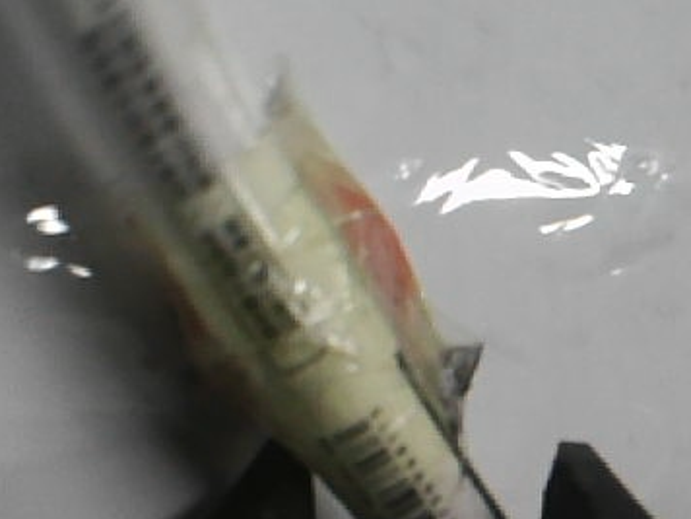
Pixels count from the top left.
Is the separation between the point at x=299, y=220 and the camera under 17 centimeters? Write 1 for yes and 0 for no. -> 1
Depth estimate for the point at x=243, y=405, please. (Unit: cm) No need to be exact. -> roughly 12 centimeters
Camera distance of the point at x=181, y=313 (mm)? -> roughly 125 millimeters
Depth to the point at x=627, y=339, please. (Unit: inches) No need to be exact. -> roughly 6 inches
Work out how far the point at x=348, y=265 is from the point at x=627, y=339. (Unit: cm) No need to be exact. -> roughly 6 centimeters
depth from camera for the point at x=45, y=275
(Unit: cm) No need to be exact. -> roughly 11 centimeters
